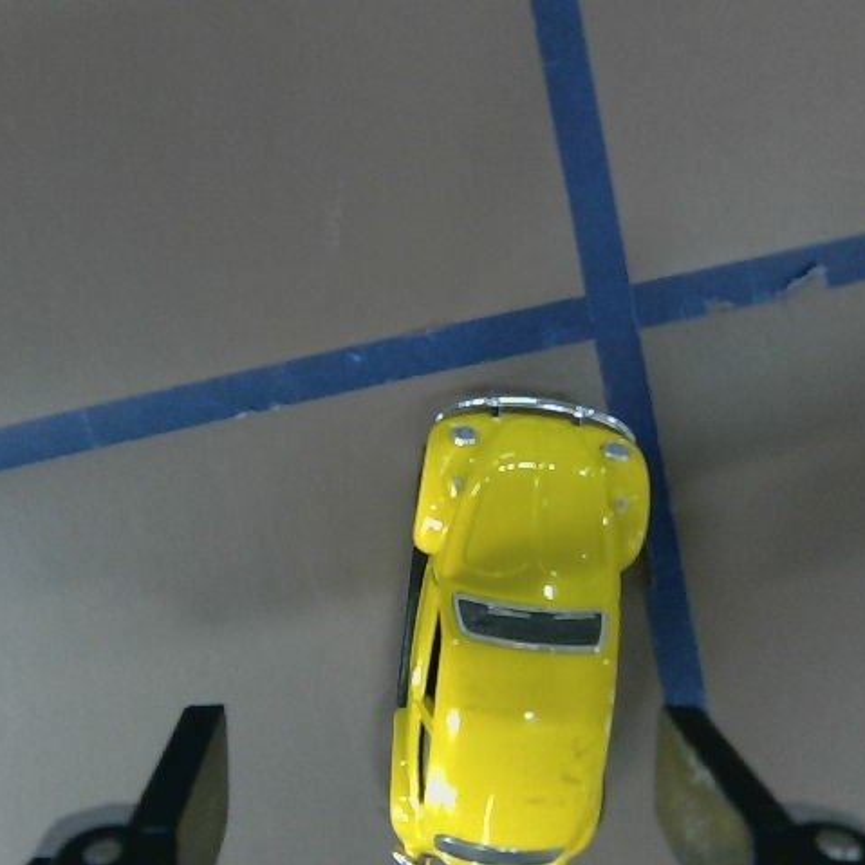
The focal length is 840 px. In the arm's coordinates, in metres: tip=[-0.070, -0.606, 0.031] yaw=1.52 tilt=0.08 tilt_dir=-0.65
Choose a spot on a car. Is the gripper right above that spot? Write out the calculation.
Car: at (531, 522)
Going straight down, the gripper lands at: (437, 718)
Offset right in the picture: about 0.019 m
Offset up in the picture: about 0.039 m
Picture right, in the arm's axes = (cos(yaw), sin(yaw)) = (cos(1.52), sin(1.52)) = (0.051, 0.999)
Picture up, in the arm's axes = (-sin(yaw), cos(yaw)) = (-0.999, 0.051)
Move = offset right * picture right + offset up * picture up = 0.019 * (0.051, 0.999) + 0.039 * (-0.999, 0.051) = (-0.038, 0.021) m
Goal = tip + move = (-0.070, -0.606) + (-0.038, 0.021) = (-0.108, -0.585) m
Distance to move = sqrt((-0.038)^2 + 0.021^2) = 0.043 m
Lined up (within 0.02 m)? 0.043 >= 0.02, so no
